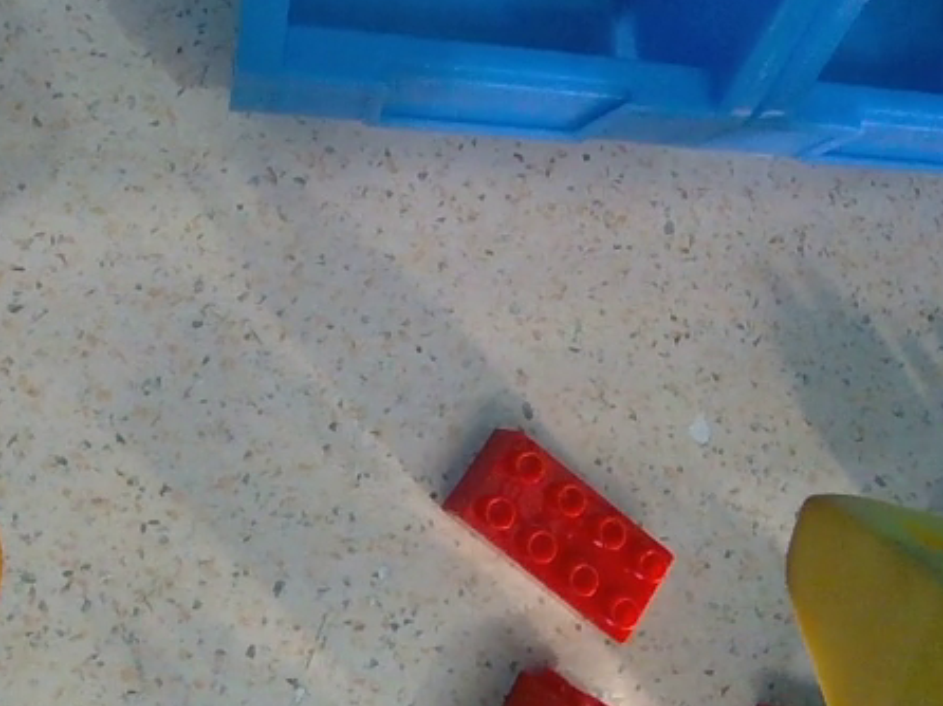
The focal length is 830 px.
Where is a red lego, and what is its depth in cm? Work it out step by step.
Position in the image: (516, 495)
Endpoints: (475, 463), (650, 600)
Apparent span = sqrt((650 - 475)**2 + (600 - 463)**2) = 222 px
Physical span ~ 6.6 cm
Depth = focal length * physical span / apparent span = 830 * 6.6 / 222 = 24.7 cm
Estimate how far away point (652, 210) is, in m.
0.294
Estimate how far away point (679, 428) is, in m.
0.280
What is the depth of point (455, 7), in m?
0.290
